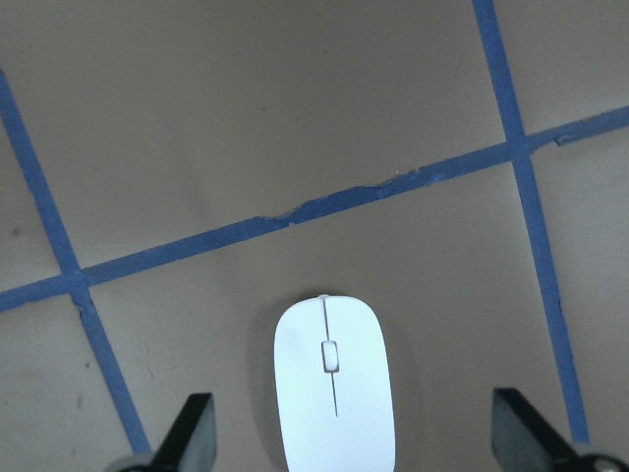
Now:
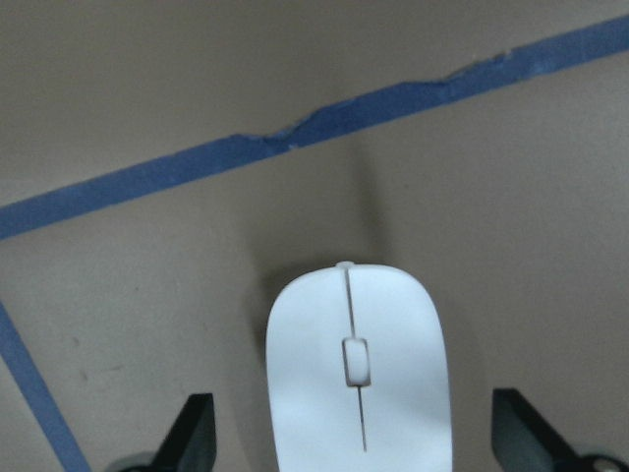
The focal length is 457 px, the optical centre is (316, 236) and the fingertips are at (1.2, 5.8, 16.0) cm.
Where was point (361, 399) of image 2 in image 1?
[333, 381]
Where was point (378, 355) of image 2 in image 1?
[344, 352]
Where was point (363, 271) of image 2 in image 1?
[334, 300]
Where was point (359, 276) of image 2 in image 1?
[331, 303]
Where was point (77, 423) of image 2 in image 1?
[143, 408]
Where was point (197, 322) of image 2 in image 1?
[227, 335]
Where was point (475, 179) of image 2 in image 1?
[403, 243]
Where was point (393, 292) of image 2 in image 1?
[352, 312]
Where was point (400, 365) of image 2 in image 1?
[357, 358]
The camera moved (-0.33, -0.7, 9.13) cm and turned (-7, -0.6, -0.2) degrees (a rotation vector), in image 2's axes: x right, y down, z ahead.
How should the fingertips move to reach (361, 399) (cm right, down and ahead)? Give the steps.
Same point in image 1: (333, 381)
Lens distortion: small
Corrected for the turn = (333, 381) rotated by (7, 0.6, 0.2) degrees = (337, 322)
Disparity in y = 322 - 399 = -77 px
Pixels from centre = 322 - 236 = 86 px
Depth = (focal length × move down - pixels from centre × move ahead) / disparity = (457 × (-0.7) - 86 × 9.13) / (-77) = (-319.9 - 785.18) / (-77) = -1105.08 / (-77) = 14.4 cm
Right of the camera = (x - centre x) × depth / focal length = (361 - 316) × 14.4 / 457 = 1.4 cm
Down from the camera = (y - centre y) × depth / focal length = (399 - 236) × 14.4 / 457 = 5.1 cm
From the fingertips = (right, down, depth) - fingertips = (1.4, 5.1, 14.4) - (1.2, 5.8, 16.0) = (0.2, -0.7, -1.6) cm
Is that point where the fingertips would close? yes
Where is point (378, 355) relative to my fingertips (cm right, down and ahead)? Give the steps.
Same point in image 1: (344, 352)
Lens distortion: small
Corrected for the turn = (344, 352) rotated by (7, 0.6, 0.2) degrees = (348, 294)
Disparity in y = 294 - 355 = -61 px
Pixels from centre = 294 - 236 = 58 px
Depth = (focal length × move down - pixels from centre × move ahead) / disparity = (457 × (-0.7) - 58 × 9.13) / (-61) = (-319.9 - 529.54) / (-61) = -849.44 / (-61) = 13.9 cm
Right of the camera = (x - centre x) × depth / focal length = (378 - 316) × 13.9 / 457 = 1.9 cm
Down from the camera = (y - centre y) × depth / focal length = (355 - 236) × 13.9 / 457 = 3.6 cm
From the fingertips = (right, down, depth) - fingertips = (1.9, 3.6, 13.9) - (1.2, 5.8, 16.0) = (0.7, -2.2, -2.1) cm
Is that point where the fingertips would close? no
